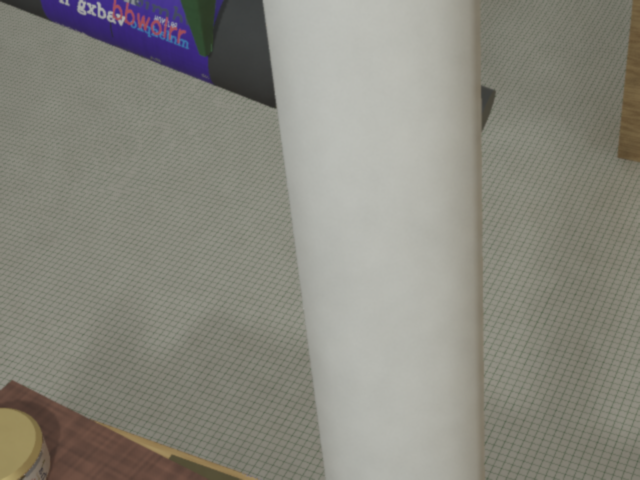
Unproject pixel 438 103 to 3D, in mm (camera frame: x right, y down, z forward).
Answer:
(32, -37, 315)

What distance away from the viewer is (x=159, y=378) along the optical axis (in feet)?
7.07

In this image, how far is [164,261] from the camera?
7.938ft

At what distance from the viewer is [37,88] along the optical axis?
3011 mm

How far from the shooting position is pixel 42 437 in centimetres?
87.6

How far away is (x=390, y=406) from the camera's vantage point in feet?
1.24

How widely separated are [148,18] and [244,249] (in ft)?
5.89

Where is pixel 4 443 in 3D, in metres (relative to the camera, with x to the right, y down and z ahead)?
(-0.237, 0.153, 0.868)

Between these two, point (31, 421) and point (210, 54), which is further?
point (31, 421)

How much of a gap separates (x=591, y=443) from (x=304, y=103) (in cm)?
174.1

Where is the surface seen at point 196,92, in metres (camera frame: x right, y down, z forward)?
(-0.313, -0.374, 2.932)

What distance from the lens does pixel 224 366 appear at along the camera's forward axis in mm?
2166

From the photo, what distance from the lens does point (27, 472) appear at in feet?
2.79

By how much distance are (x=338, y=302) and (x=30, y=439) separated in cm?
57.3

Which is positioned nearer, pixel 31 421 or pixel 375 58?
pixel 375 58

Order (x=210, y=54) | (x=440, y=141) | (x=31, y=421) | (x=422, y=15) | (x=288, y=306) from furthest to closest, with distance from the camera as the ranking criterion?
1. (x=288, y=306)
2. (x=31, y=421)
3. (x=210, y=54)
4. (x=440, y=141)
5. (x=422, y=15)

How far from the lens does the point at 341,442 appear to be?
1.308ft

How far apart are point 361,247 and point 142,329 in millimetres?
1964

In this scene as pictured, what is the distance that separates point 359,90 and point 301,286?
0.283ft

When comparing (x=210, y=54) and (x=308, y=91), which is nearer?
(x=308, y=91)

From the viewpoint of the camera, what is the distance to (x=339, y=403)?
38.7cm

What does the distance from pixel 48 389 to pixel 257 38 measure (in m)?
1.65

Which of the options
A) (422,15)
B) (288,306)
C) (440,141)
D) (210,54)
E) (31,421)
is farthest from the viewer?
(288,306)
